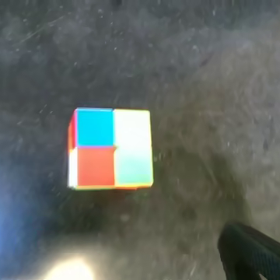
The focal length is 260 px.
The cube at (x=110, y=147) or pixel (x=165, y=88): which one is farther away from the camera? Pixel (x=165, y=88) sits farther back.
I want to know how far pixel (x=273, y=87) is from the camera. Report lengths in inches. Depth: 11.1 in.
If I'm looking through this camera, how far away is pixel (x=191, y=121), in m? Depth: 0.243 m.
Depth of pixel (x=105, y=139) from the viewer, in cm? Roughly 16.1 cm from the viewpoint.
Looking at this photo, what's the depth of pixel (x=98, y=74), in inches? The depth is 8.7 in.
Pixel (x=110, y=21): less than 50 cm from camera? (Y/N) Y
